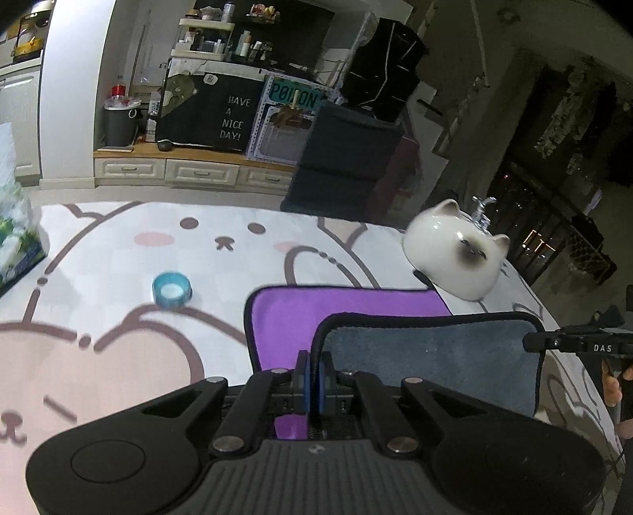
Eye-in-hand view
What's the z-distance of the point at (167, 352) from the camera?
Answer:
21.9cm
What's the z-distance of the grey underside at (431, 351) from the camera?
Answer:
20.7cm
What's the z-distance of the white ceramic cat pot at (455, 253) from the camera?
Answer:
40.2cm
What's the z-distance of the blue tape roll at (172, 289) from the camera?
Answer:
25.9cm
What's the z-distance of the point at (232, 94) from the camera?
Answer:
144.5cm
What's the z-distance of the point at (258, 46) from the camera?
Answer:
127.7cm
